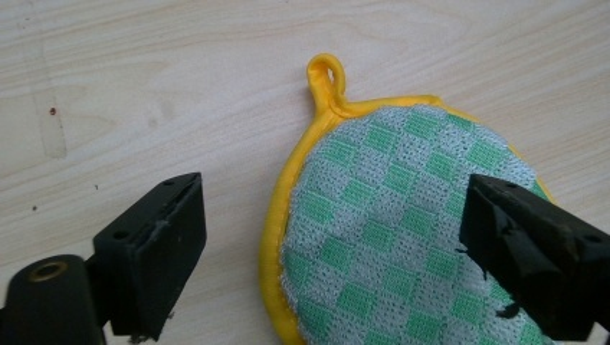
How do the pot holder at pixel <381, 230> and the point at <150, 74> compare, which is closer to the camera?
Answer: The pot holder at pixel <381, 230>
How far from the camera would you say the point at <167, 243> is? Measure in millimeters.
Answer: 72 mm
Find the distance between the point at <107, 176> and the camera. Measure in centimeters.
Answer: 14.2 cm
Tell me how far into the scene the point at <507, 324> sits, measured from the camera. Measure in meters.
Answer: 0.105 m
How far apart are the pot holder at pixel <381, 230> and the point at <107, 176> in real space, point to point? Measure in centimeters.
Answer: 12.4 cm
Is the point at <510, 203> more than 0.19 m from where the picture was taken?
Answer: No
